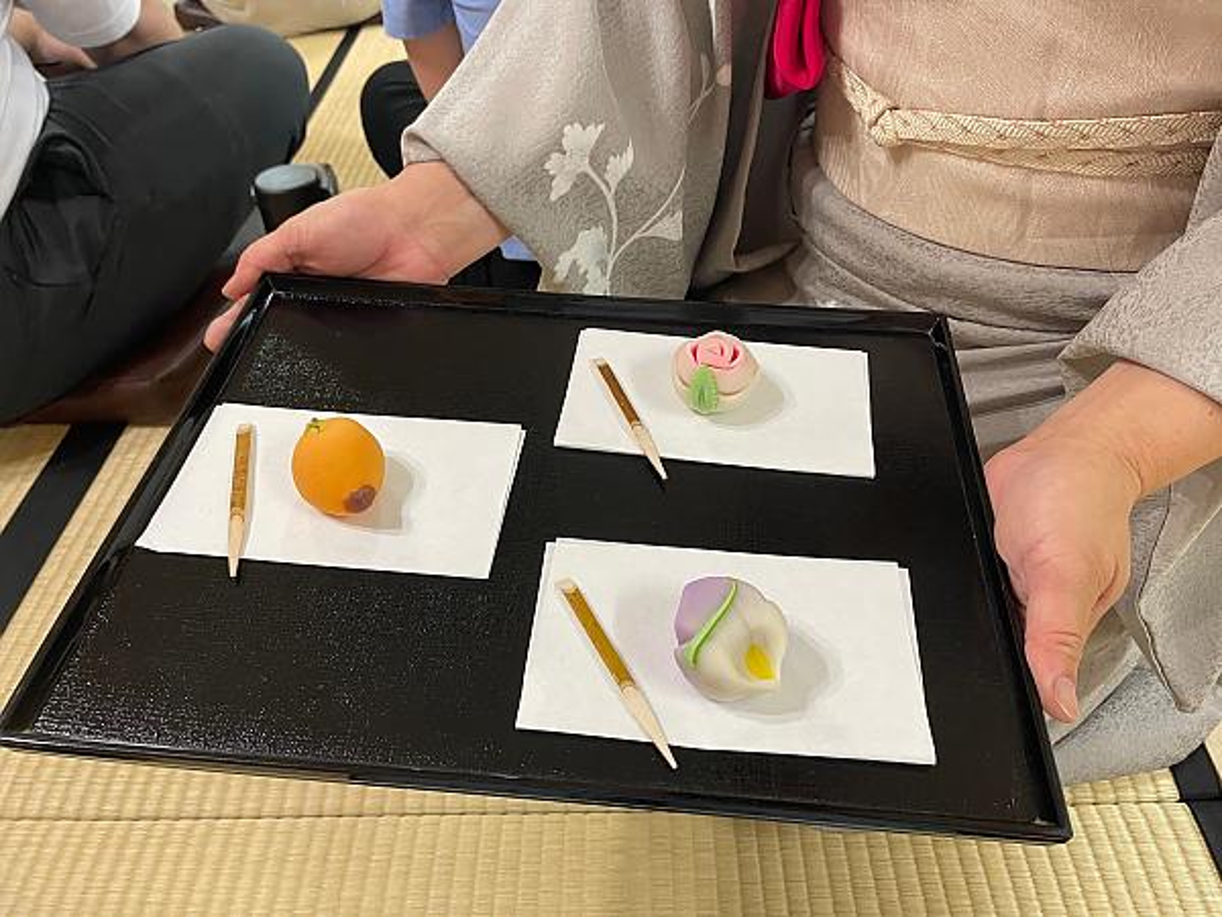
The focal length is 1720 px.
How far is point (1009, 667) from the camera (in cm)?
64.1
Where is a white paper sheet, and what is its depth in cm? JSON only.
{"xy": [819, 663], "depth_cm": 64.2}
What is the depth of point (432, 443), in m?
0.716
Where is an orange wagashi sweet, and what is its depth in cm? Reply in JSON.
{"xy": [339, 465], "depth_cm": 67.0}
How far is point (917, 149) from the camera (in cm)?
77.8
